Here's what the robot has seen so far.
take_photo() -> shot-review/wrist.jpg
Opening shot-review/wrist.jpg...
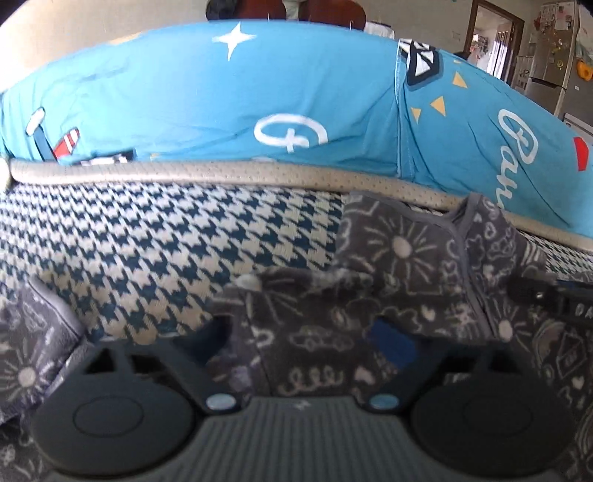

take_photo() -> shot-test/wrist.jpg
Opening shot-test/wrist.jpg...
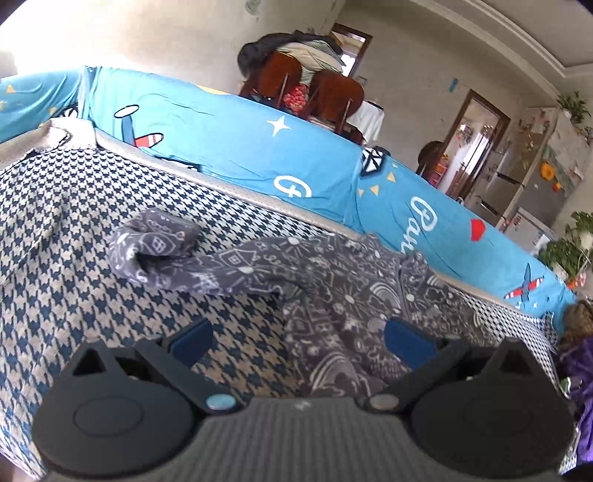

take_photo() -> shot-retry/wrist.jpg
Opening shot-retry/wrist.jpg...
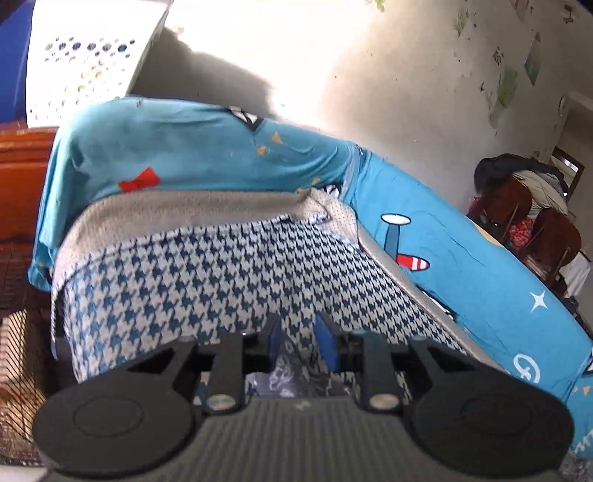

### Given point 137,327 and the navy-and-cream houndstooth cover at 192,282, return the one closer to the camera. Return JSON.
{"value": "point 137,327"}

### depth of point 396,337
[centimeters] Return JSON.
{"value_cm": 38.9}

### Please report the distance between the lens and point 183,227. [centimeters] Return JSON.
{"value_cm": 37.0}

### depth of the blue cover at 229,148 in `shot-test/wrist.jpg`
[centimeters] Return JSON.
{"value_cm": 50.6}

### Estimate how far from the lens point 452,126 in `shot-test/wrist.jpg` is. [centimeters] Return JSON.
{"value_cm": 325.3}

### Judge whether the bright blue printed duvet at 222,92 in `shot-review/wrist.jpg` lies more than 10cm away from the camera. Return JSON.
{"value": true}

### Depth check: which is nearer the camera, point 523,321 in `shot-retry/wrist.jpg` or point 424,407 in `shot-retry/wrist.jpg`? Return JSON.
{"value": "point 424,407 in `shot-retry/wrist.jpg`"}

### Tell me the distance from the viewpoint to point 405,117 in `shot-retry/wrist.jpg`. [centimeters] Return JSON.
{"value_cm": 103.0}

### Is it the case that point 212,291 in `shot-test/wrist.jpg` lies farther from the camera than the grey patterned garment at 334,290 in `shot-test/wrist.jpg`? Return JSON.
{"value": false}

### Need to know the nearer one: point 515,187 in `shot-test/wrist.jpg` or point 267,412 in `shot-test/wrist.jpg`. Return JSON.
{"value": "point 267,412 in `shot-test/wrist.jpg`"}

